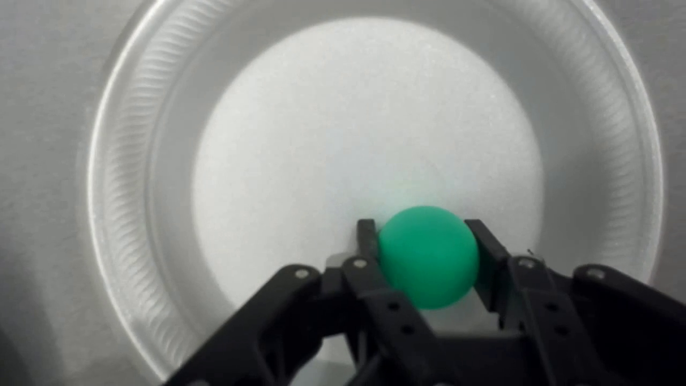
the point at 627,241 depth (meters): 0.153
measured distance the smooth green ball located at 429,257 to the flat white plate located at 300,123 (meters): 0.081
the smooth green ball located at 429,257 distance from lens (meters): 0.136
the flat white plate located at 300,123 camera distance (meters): 0.173
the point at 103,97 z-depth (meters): 0.152
